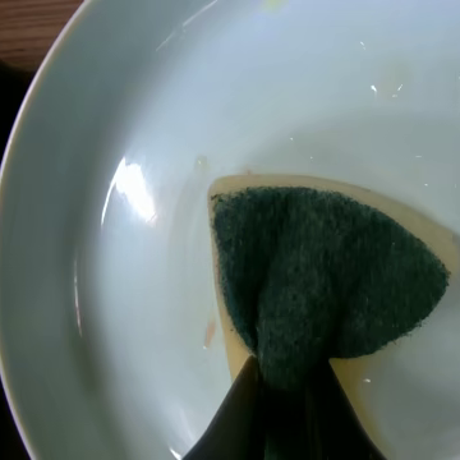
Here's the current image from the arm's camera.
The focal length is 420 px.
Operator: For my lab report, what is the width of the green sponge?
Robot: ~46 mm
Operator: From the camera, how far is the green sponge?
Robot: ~97 mm
